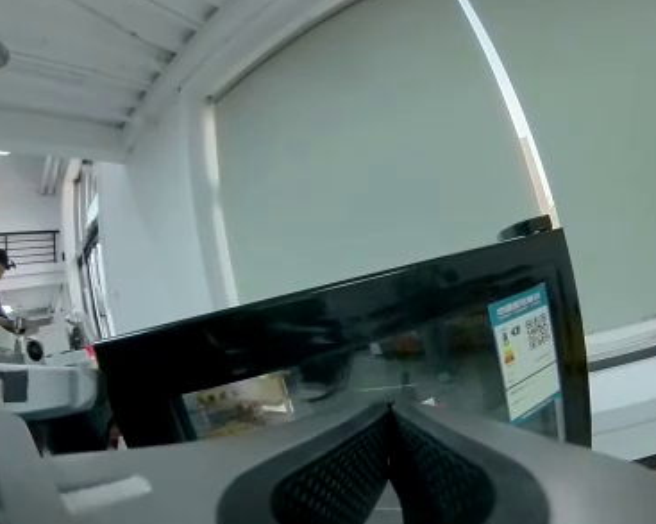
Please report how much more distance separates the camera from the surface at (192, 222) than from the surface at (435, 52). 64.4 cm.
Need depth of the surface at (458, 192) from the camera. 95.2 cm.
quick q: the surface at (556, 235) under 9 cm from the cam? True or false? False.
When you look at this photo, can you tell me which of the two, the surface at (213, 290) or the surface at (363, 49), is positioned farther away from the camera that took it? The surface at (213, 290).
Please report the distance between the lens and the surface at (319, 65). 127.2 cm.
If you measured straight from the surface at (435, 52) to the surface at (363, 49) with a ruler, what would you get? 36.3 cm.
